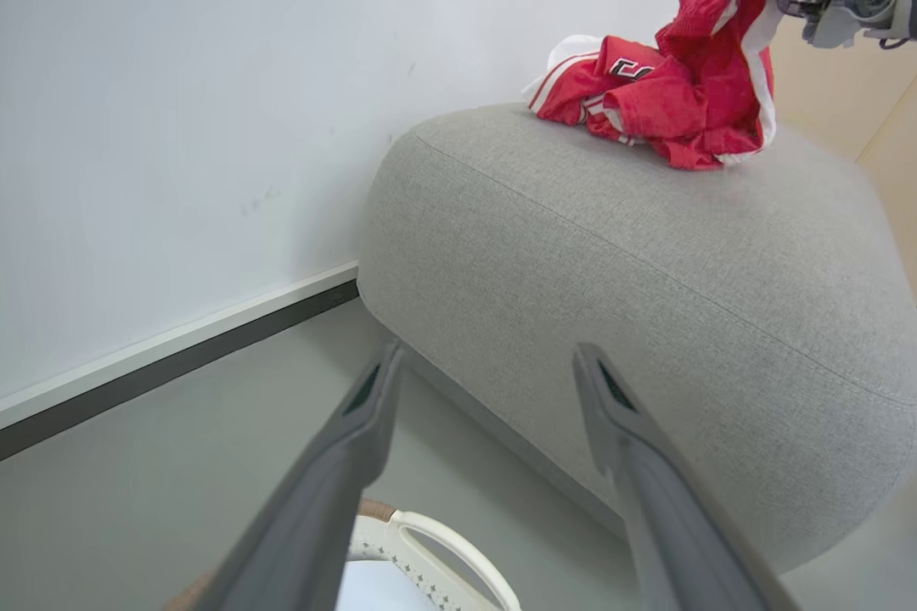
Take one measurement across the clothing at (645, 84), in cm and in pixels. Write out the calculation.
Physical size ≈ 22.6 cm
Endpoints: (529, 84), (772, 84)
Apparent size = 772 - 529 = 243 px
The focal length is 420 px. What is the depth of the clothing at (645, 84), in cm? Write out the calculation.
Distance from the camera = focal length · physical size / apparent size = 420 · 22.6 / 243 = 39.1 cm
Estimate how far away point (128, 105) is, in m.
0.335
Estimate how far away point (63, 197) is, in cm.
33.3
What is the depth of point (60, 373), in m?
0.406
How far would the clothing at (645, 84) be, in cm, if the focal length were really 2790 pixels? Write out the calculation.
Distance from the camera = focal length · physical size / apparent size = 2790 · 22.6 / 243 = 259.5 cm
